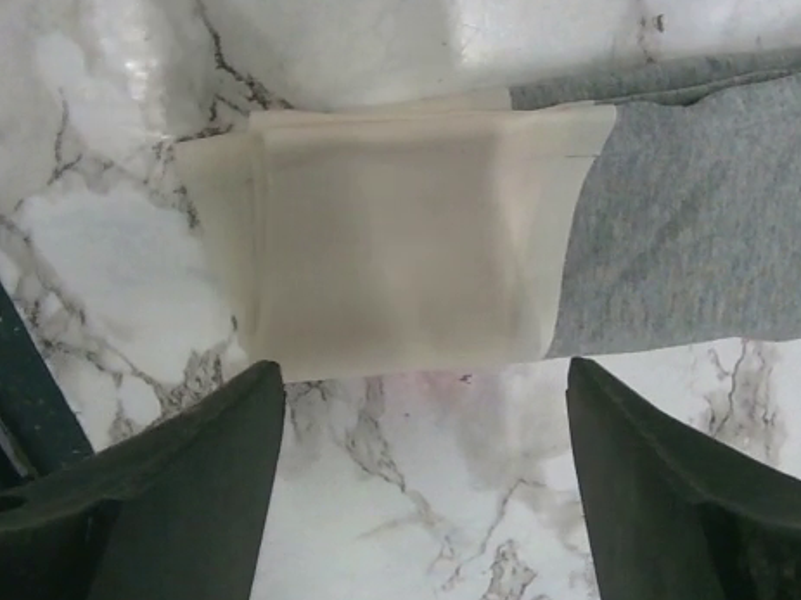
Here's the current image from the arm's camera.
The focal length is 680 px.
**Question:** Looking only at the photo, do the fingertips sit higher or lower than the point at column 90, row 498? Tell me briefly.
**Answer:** The fingertips are higher in the photo.

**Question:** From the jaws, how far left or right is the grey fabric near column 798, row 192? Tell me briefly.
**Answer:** Best guess: 9.6 cm to the right.

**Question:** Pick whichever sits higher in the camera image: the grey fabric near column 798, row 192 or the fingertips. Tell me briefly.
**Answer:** In the camera image, the grey fabric near column 798, row 192 appears higher than the fingertips.

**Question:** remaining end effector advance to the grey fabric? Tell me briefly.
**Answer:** That'd be 5.0 cm.

